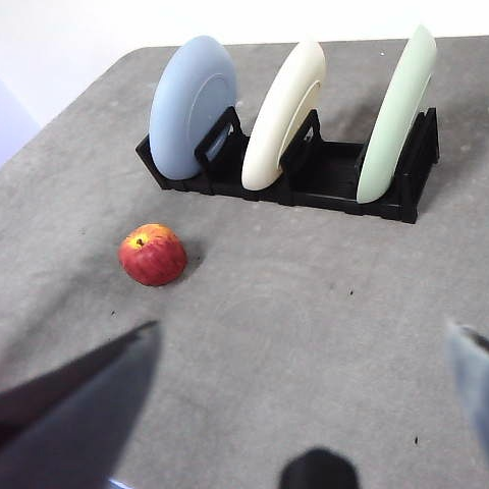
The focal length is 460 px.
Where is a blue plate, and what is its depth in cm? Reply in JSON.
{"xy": [196, 91], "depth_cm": 56.2}
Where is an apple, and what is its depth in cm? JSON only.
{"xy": [153, 257], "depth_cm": 53.7}
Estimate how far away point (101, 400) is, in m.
0.097
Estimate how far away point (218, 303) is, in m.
0.537
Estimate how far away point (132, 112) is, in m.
0.887
